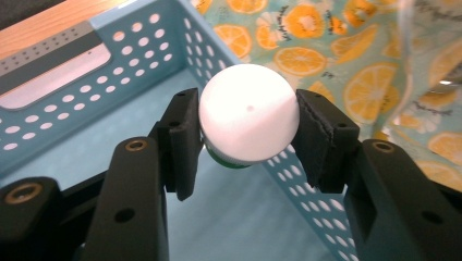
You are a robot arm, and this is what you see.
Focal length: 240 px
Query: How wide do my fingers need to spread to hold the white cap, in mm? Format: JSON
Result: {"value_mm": 37}
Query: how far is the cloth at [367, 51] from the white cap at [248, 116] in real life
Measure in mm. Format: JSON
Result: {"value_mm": 144}
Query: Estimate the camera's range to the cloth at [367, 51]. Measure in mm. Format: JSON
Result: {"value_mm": 176}
